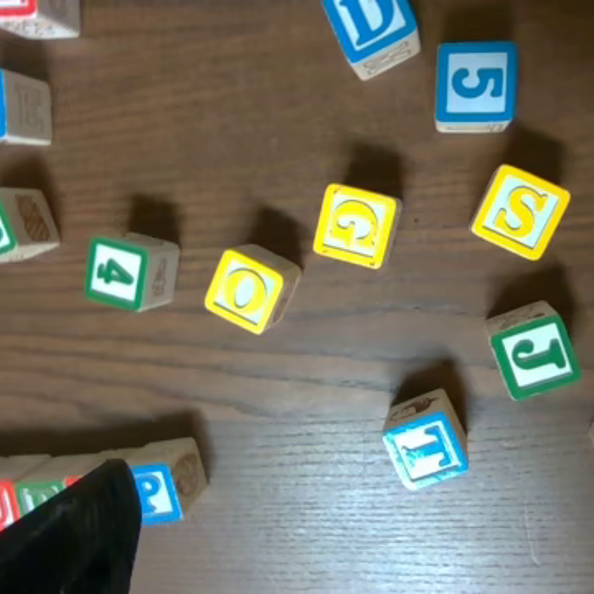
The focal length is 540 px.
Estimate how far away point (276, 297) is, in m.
0.234
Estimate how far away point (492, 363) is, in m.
0.254
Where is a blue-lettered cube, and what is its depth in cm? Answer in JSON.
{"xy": [474, 65], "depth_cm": 20.6}
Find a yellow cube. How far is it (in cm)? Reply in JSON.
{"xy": [525, 203], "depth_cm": 21.2}
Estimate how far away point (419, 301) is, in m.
0.255
